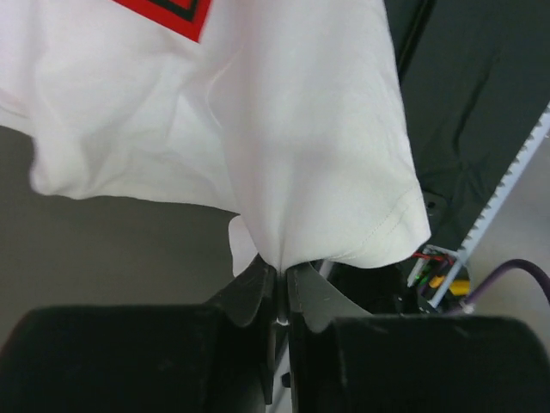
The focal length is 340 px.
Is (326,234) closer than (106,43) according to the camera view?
Yes

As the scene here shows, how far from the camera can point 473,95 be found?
25.8cm

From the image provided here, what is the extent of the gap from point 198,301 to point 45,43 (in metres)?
0.254

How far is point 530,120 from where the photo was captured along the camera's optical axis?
0.871 feet

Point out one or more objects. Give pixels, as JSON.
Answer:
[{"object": "stitched hem", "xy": [386, 233]}]

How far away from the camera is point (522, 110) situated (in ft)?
0.861

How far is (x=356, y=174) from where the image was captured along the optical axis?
14.2 cm

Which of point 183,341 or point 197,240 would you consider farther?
point 197,240

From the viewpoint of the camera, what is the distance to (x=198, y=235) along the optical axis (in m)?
0.311

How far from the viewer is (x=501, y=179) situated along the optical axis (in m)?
0.286

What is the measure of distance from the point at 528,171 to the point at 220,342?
0.337m

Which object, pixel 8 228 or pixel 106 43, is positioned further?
pixel 8 228

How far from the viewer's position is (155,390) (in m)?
0.030

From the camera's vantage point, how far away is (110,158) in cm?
27.9

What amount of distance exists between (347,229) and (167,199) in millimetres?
204

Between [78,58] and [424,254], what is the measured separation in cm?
33.2

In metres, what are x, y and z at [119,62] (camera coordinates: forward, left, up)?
(0.248, 0.120, 0.108)

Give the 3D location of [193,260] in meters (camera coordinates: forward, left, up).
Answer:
(0.322, 0.082, -0.051)
